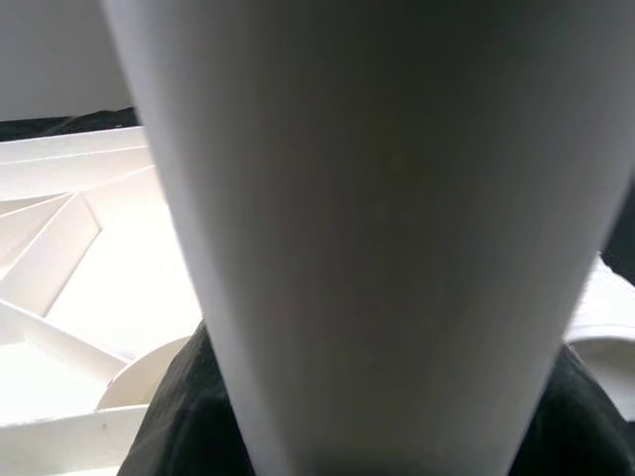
sensor-to-point at (380, 276) distance ... 2 inches
front-most of the point at (247, 193), the point at (48, 196) ... The point at (247, 193)
lens-to-point at (444, 204) distance ... 2 inches
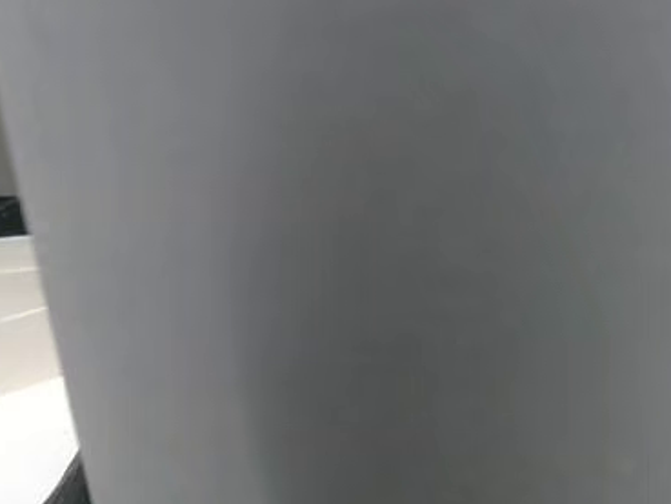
sensor-to-point at (668, 330) distance ... 2 inches
lens-to-point at (428, 241) distance ... 2 inches
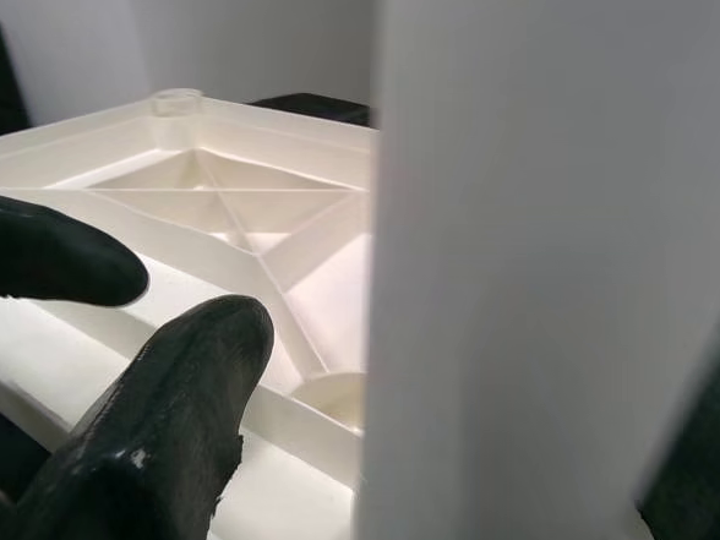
sensor-to-point at (164, 184) distance ... 13 inches
